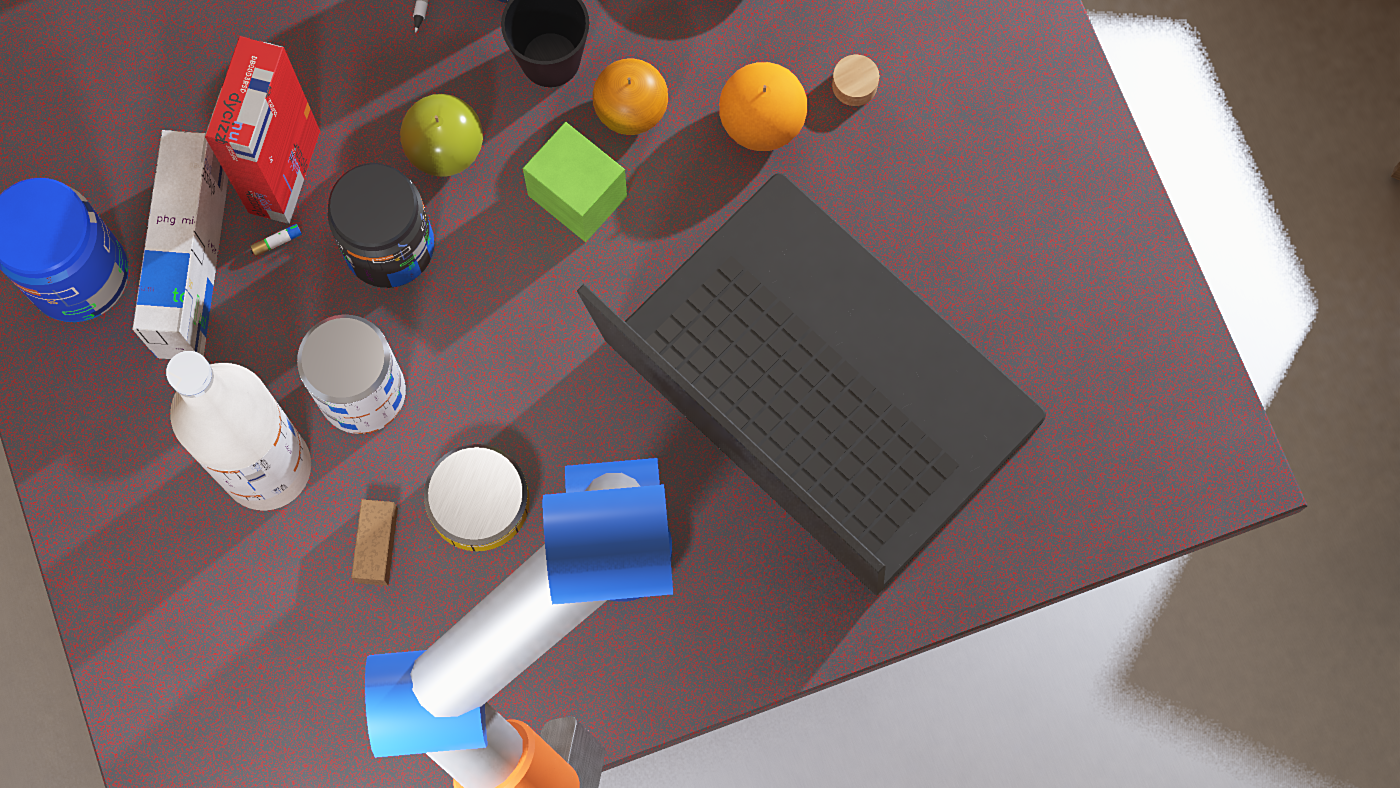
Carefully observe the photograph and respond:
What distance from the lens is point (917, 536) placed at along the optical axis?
1838mm

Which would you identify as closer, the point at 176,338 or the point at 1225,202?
the point at 176,338

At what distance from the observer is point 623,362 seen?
1.886m

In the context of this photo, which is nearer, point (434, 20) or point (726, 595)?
point (726, 595)

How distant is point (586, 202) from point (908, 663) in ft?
3.170

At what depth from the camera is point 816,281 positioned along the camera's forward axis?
189.3 cm

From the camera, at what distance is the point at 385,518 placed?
1823 mm

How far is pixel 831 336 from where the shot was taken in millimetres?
1881

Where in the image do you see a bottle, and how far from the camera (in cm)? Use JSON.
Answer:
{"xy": [237, 431], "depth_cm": 165.4}

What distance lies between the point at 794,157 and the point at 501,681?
29.26 inches

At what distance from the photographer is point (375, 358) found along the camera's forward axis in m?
1.772

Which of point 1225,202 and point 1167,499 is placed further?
point 1225,202

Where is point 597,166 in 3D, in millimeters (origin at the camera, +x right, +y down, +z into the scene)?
(-86, -190, 1858)

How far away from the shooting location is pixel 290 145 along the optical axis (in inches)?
73.03

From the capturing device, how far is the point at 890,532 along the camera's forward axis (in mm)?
1837

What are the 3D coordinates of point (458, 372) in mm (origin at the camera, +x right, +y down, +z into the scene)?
(-204, -18, 1883)

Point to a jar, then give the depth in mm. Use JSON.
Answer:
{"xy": [380, 225], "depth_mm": 1802}

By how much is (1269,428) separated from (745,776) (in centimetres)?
92.6

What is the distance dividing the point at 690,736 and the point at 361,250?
0.478 m
